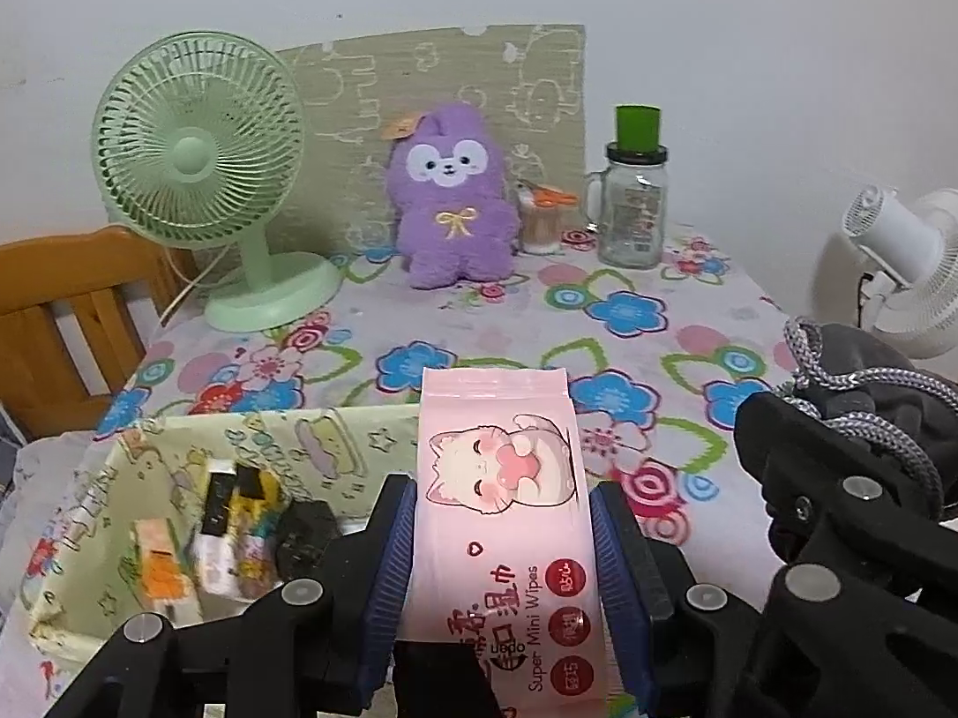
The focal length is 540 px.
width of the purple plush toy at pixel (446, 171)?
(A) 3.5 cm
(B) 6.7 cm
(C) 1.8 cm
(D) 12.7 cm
(D)
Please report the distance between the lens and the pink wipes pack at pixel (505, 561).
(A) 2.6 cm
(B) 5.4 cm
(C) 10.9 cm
(C)
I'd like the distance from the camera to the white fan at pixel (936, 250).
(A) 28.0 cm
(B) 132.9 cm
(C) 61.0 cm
(C)
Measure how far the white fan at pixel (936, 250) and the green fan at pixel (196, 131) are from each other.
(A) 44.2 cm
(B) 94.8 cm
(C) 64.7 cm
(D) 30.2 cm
(B)
